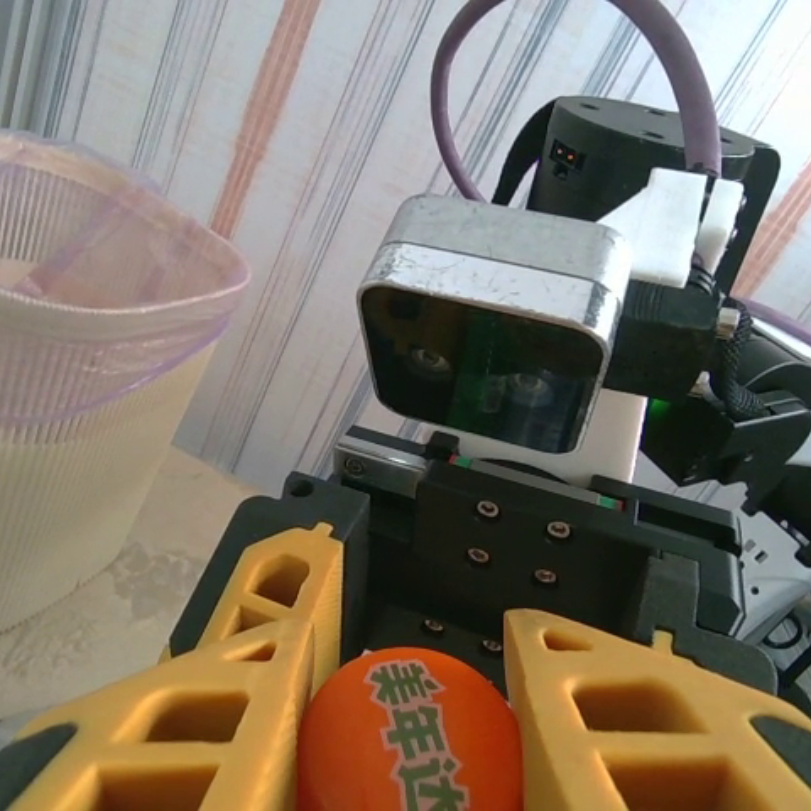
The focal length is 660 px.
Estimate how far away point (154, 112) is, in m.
0.71
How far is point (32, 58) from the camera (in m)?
0.69
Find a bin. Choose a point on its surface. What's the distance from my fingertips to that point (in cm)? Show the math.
Where the fingertips would meet: at (404, 641), depth ≈ 9.4 cm
Bin: at (46, 304), depth ≈ 33.2 cm
Ahead = object depth − fingertip depth = 33.2 − 9.4 = 23.8 cm
Right of the fingertips ≈ -18.0 cm
Down from the fingertips ≈ -8.3 cm
Distance = √(ahead² + right² + down²) = √(23.8² + (-18.0)² + (-8.3)²) = 31.0 cm
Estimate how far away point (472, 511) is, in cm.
14.7
